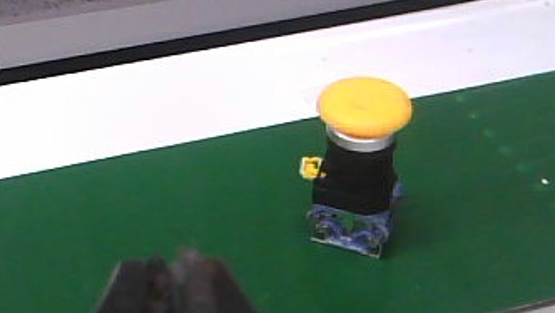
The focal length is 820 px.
(1) In this image, is the yellow button narrower than 79 millimeters? Answer in JSON.
Solution: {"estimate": true}
